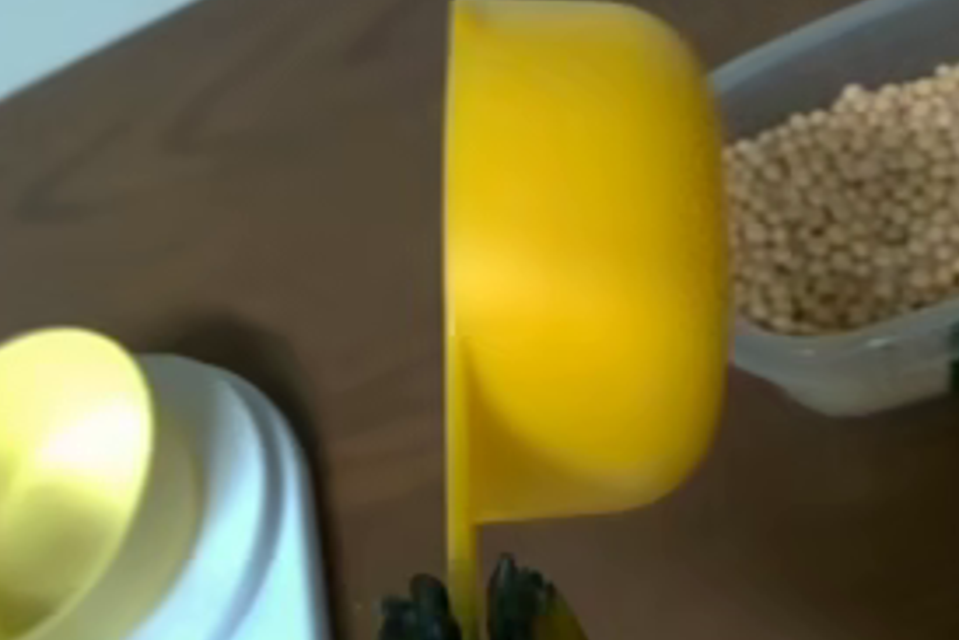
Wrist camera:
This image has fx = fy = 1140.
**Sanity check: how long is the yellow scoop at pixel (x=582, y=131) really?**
roughly 4.9 cm

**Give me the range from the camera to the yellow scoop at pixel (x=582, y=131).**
roughly 10.0 cm

